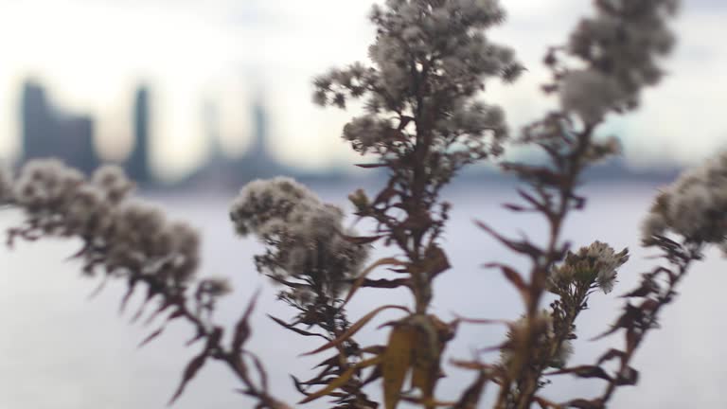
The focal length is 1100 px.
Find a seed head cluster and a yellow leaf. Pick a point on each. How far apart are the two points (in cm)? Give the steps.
Seed head cluster: pixel (105, 222), depth ≈ 38.8 cm
Yellow leaf: pixel (342, 379), depth ≈ 44.8 cm
Offset in the image plane ≈ 10.5 cm
Depth offset = 44.8 - 38.8 = 6.0 cm
Straight-line distance = √(offset in the image plane² + depth offset²) = √(10.5² + 6.0²) = 12.1 cm
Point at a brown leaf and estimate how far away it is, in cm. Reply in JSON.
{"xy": [354, 328], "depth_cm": 46.8}
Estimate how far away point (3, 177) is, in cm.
39.2
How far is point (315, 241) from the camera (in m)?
0.49
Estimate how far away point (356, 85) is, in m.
0.51
